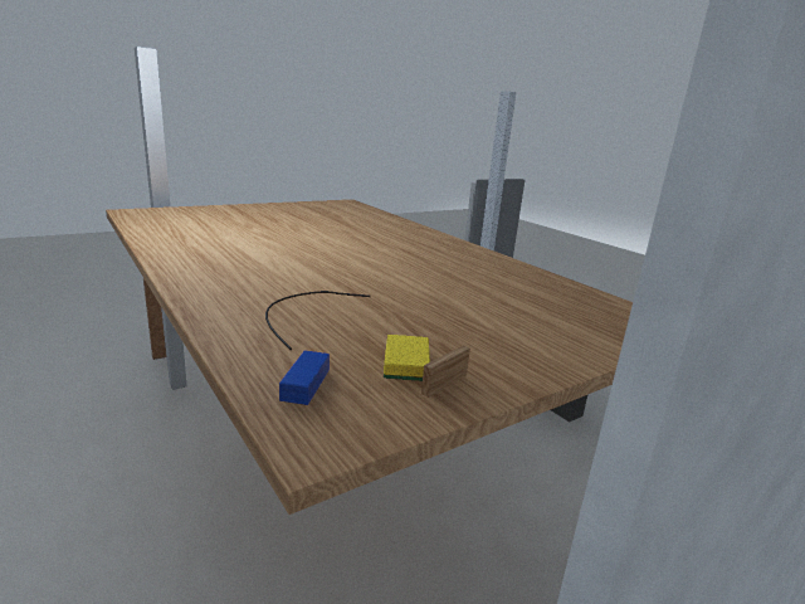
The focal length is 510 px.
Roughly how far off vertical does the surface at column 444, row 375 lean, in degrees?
0

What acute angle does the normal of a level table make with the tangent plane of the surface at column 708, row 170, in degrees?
0

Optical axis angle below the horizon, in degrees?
21

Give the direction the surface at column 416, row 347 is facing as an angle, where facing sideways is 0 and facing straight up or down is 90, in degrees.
90

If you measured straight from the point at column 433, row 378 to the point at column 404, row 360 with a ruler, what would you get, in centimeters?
7

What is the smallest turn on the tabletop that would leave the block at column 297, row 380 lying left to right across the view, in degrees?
81

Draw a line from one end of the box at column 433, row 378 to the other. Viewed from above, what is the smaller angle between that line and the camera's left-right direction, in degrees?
49

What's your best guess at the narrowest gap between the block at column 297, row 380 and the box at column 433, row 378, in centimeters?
15

